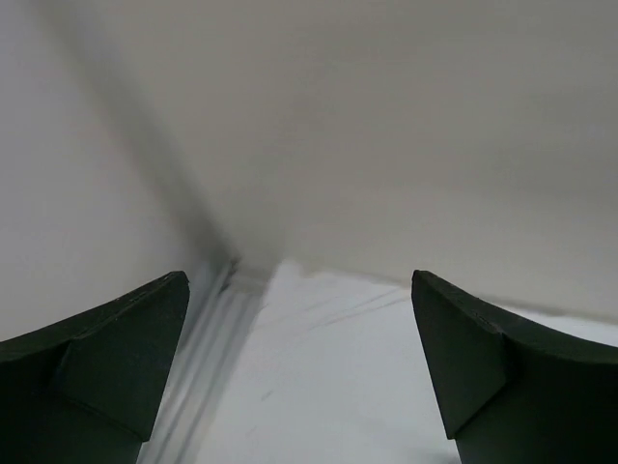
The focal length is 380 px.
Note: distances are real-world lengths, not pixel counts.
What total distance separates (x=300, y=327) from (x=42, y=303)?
332mm

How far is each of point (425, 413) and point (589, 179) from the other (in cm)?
33.2

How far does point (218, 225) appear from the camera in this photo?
60.1 centimetres

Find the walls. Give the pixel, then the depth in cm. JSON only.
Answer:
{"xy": [386, 116], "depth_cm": 34.5}

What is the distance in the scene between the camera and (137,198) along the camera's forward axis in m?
0.50

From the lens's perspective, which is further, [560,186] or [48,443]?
[560,186]

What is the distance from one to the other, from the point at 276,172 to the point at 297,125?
0.08 m

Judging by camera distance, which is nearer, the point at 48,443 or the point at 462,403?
the point at 48,443

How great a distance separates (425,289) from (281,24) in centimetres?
26.5

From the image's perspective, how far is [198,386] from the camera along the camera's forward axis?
1.838 feet

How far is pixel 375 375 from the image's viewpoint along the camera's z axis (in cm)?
52.0

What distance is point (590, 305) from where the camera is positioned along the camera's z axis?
1.622 ft

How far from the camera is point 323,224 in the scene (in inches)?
20.28

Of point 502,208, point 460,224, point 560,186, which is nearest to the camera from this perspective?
point 560,186

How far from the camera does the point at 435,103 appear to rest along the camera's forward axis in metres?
0.32

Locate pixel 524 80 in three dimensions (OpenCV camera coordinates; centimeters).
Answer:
(16.2, -11.9, 28.4)

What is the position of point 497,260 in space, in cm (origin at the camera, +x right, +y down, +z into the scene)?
(23.3, 2.9, 47.1)

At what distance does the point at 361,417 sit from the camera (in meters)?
0.49
